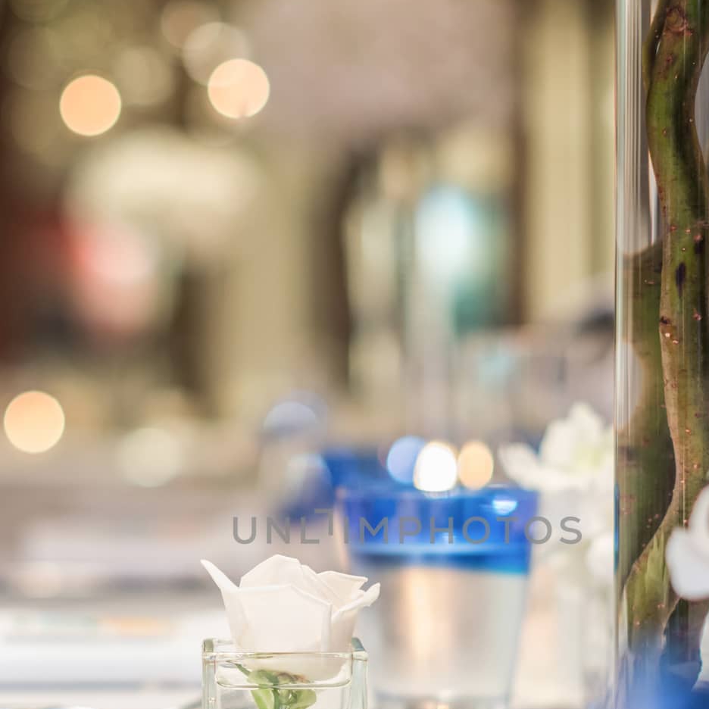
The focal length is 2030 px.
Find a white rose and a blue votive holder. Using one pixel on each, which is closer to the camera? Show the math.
White rose: at (292, 607), depth ≈ 73.8 cm
Blue votive holder: at (441, 597), depth ≈ 87.6 cm
Depths: 73.8 < 87.6
Closer: white rose
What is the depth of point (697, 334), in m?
0.712
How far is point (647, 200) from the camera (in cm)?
73.1
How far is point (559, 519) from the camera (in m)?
0.941
